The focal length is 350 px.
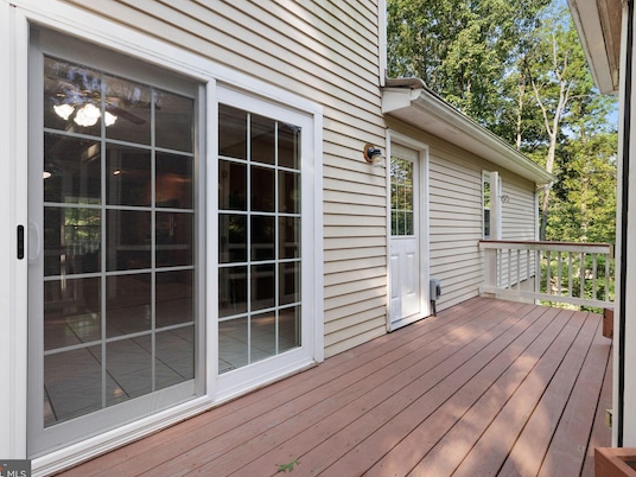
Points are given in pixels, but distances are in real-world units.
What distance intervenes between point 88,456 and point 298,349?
146cm

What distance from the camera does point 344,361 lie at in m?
3.03

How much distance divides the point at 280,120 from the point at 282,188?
0.52m

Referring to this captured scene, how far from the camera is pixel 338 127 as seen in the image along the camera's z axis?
3255 mm

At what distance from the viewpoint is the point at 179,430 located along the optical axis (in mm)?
2003

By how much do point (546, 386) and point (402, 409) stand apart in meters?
1.16

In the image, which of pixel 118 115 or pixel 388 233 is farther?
pixel 388 233

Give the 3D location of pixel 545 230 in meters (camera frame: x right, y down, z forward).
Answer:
(8.86, -0.31, 13.39)

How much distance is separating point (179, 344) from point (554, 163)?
16.0m

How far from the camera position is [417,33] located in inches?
535

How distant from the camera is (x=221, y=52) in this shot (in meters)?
2.30

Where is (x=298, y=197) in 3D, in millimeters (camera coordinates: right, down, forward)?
(-155, -334, 2849)

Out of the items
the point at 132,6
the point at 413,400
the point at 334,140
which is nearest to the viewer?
the point at 132,6

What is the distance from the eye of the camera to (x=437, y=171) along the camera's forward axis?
15.9 feet

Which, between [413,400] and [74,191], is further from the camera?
[413,400]

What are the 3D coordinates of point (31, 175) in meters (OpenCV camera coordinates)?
(-1.29, -0.29, 1.62)

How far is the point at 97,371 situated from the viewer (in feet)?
6.09

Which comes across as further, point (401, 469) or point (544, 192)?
point (544, 192)

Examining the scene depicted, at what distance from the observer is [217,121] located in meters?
2.28

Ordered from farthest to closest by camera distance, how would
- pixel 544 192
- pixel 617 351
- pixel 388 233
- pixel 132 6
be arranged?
pixel 544 192 → pixel 388 233 → pixel 132 6 → pixel 617 351

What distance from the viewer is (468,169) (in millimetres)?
5738

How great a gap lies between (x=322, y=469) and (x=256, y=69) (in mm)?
2482

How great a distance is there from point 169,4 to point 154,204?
1.17m
